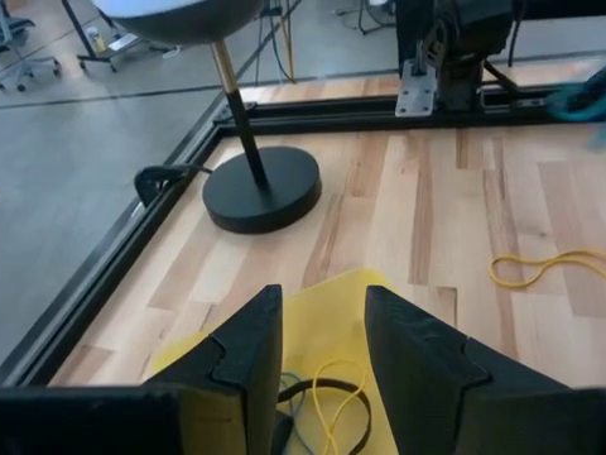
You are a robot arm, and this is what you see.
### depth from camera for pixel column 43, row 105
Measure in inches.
141.0 in

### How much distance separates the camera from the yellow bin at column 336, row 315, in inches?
13.8 in

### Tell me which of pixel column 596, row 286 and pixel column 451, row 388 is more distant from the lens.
Pixel column 596, row 286

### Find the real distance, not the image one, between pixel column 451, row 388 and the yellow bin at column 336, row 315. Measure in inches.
11.6 in

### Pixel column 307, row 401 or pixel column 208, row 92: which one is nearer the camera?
Pixel column 307, row 401

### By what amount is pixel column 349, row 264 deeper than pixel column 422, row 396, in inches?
13.7 in

